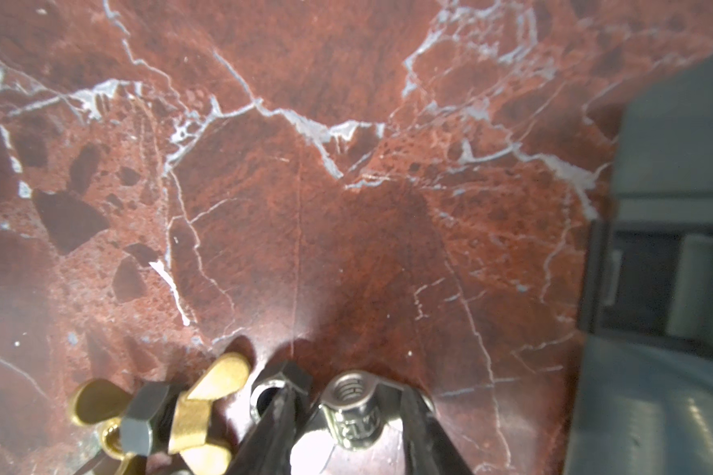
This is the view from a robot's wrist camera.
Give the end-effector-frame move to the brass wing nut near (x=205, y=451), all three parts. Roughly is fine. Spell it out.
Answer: Six centimetres left; three centimetres down; zero centimetres back.
